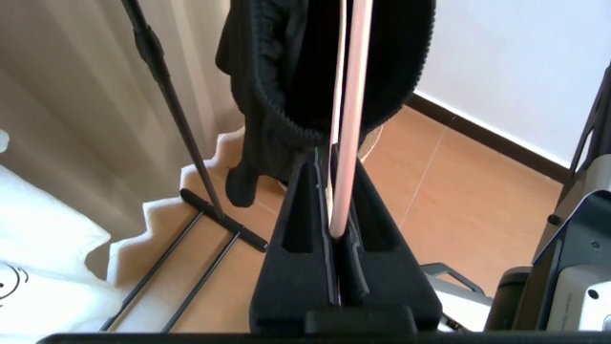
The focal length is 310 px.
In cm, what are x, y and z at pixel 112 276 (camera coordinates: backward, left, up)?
(-106.4, 65.5, -35.8)

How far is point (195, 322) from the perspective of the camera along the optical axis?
3.334 ft

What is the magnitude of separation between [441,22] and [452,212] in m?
0.732

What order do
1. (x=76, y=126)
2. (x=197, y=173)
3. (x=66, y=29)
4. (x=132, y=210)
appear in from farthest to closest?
(x=197, y=173) → (x=132, y=210) → (x=76, y=126) → (x=66, y=29)

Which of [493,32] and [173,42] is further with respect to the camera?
[493,32]

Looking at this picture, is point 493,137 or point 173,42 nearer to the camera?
point 173,42

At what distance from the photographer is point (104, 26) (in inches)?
24.52

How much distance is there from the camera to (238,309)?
1042mm

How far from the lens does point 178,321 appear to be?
3.321 ft

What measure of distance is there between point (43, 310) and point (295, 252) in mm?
620

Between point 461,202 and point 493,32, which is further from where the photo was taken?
point 461,202

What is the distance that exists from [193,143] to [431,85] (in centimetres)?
108.9

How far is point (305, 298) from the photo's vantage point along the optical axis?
0.249 ft

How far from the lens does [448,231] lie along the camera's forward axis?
1224mm

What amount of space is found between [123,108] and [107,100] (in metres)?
0.053

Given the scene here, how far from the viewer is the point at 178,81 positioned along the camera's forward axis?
0.872 metres

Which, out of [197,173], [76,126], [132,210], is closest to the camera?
[76,126]

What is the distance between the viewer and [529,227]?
4.067 feet

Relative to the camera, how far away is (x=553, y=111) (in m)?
1.141

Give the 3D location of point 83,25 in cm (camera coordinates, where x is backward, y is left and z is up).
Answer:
(-57.0, 40.4, 27.0)

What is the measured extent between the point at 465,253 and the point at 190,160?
1.126 m

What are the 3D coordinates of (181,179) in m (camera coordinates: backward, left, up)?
(-1.249, 0.485, -0.027)

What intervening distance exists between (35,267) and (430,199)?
1.243 m
